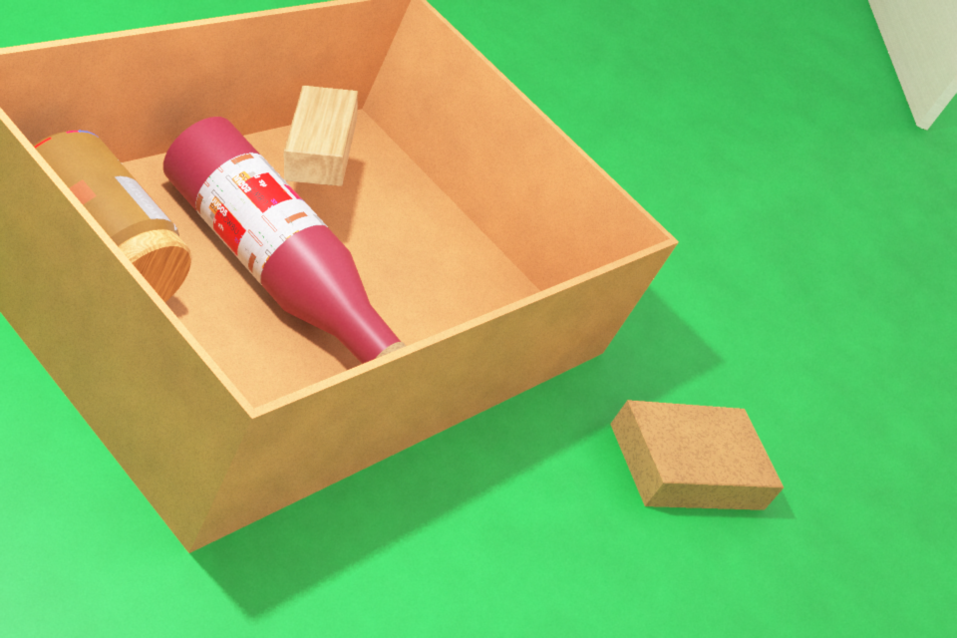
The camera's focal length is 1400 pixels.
Q: I'm wondering whether the block near (321, 136) is less wide than 0.8 inches. (yes/no)
A: no
Q: How far does the camera sit from the bottle? Don't use digits.
A: thirty-seven inches
Q: In this image, is the box near (695, 457) narrower than 2 inches? (yes/no)
A: no
Q: Looking at this photo, what's the depth of the box near (695, 457)? Don't use digits.
A: thirty-nine inches
